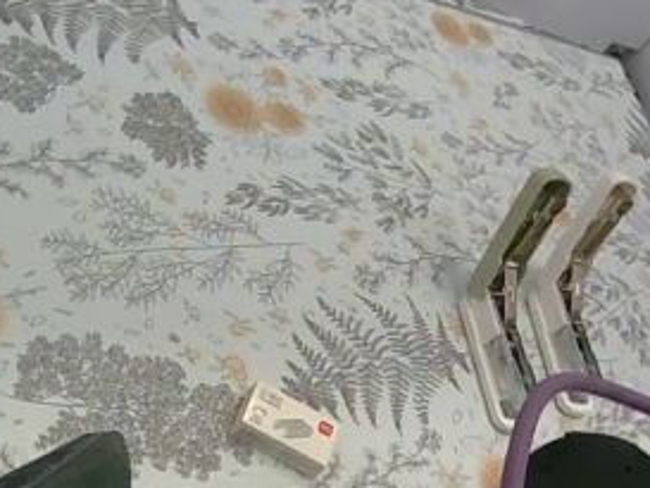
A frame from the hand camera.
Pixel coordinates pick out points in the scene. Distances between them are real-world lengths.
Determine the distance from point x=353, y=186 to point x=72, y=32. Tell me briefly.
approx 8.2 inches
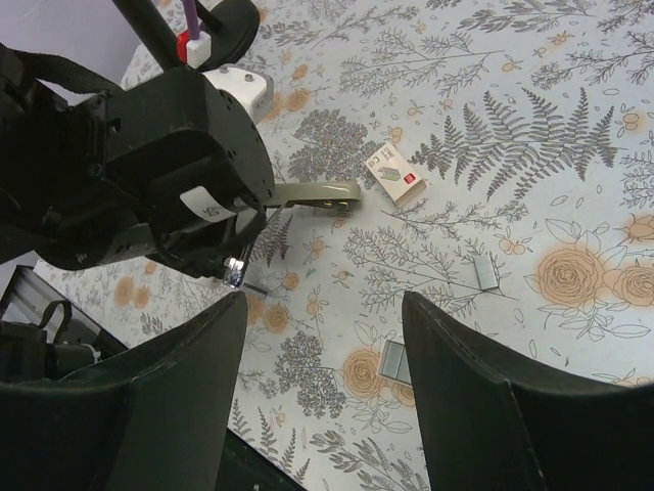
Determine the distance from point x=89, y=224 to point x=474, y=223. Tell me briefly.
approx 10.5 inches
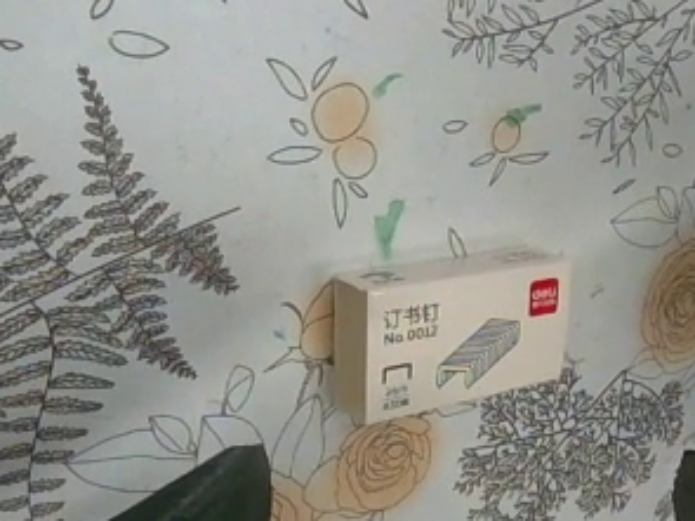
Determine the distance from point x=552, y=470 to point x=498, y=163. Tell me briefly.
approx 3.6 inches
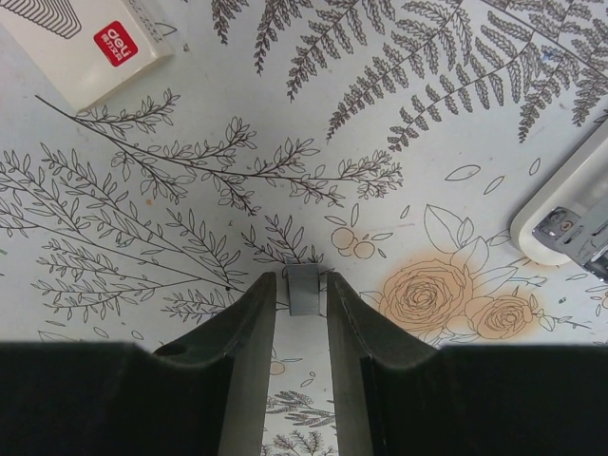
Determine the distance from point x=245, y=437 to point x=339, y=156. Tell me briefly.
approx 3.5 inches
